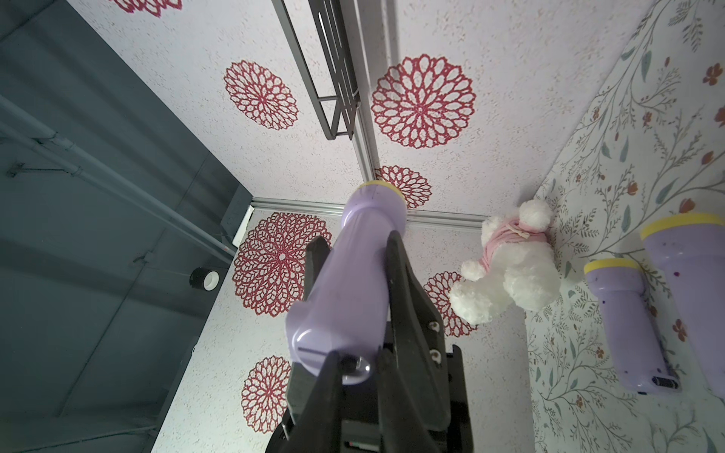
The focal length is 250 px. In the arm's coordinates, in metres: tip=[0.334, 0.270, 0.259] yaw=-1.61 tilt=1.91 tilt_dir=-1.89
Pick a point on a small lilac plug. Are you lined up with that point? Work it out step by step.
Small lilac plug: pixel (359, 369)
Where the gripper would land if lowered vertically: (361, 366)
Gap right in the picture: about -0.004 m
Gap up in the picture: about -0.002 m
Picture right, in the arm's axes = (cos(yaw), sin(yaw)) = (cos(-1.61), sin(-1.61)) = (-0.039, -0.999)
Picture up, in the arm's axes = (-sin(yaw), cos(yaw)) = (0.999, -0.039)
Move = gap right * picture right + gap up * picture up = -0.004 * (-0.039, -0.999) + (-0.002) * (0.999, -0.039) = (-0.002, 0.004) m
Target = tip + move = (0.334, 0.270) + (-0.002, 0.004) = (0.332, 0.274) m
Distance to move = sqrt((-0.002)^2 + 0.004^2) = 0.004 m
Lined up (within 0.02 m)? 0.004 < 0.02, so yes
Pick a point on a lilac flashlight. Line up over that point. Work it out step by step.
Lilac flashlight: pixel (352, 275)
Where the gripper would land if lowered vertically: (361, 366)
Gap right in the picture: about 0.018 m, after correcting for the viewing angle (in raw pixels, the point is left of the landing spot)
Gap up in the picture: about -0.025 m, after correcting for the viewing angle (in raw pixels, the point is above the landing spot)
Picture right, in the arm's axes = (cos(yaw), sin(yaw)) = (cos(-1.61), sin(-1.61)) = (-0.039, -0.999)
Picture up, in the arm's axes = (-sin(yaw), cos(yaw)) = (0.999, -0.039)
Move = gap right * picture right + gap up * picture up = 0.018 * (-0.039, -0.999) + (-0.025) * (0.999, -0.039) = (-0.026, -0.017) m
Target = tip + move = (0.334, 0.270) + (-0.026, -0.017) = (0.308, 0.253) m
Distance to move = sqrt((-0.026)^2 + (-0.017)^2) = 0.031 m
Lined up already (within 0.02 m)? 0.031 >= 0.02, so no
